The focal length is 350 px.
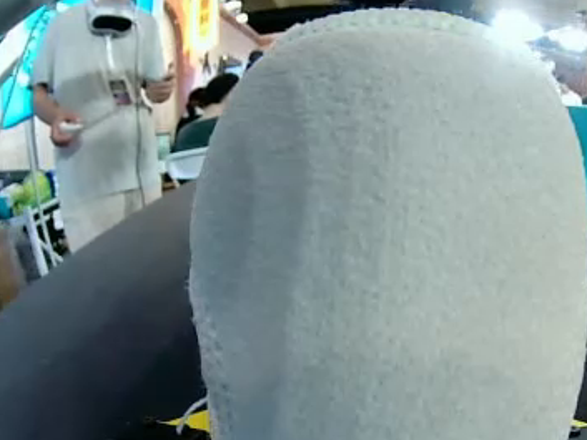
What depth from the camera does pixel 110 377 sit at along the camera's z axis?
6.55 inches

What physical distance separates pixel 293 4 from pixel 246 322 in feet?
21.882

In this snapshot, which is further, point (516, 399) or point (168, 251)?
point (168, 251)

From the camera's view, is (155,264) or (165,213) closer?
(155,264)

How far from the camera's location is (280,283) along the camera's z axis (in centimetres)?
4.8

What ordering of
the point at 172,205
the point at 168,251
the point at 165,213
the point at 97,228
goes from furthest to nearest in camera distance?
the point at 97,228
the point at 172,205
the point at 165,213
the point at 168,251

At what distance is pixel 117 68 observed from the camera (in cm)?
96.8

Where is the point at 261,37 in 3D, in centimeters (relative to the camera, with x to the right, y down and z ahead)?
(-74.9, -334.2, 581.5)

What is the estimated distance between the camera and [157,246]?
37.7cm

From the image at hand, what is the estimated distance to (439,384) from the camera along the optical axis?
0.129ft

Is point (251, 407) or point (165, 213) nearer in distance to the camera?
point (251, 407)

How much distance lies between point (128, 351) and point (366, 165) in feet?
0.668

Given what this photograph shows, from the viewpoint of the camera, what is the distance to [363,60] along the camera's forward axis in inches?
1.76

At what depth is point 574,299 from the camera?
0.040 meters

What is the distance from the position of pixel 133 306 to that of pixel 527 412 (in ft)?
0.870

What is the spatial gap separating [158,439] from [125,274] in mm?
274

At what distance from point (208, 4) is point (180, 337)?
18.224ft

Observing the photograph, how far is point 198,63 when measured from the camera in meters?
4.468

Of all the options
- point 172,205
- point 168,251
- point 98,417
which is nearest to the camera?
point 98,417

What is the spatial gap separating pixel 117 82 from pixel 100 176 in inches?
12.25

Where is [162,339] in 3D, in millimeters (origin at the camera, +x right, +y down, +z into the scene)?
(-85, 69, 199)

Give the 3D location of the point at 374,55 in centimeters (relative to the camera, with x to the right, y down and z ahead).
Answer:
(1.0, -2.3, 4.4)

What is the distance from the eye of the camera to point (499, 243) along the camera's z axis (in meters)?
0.041
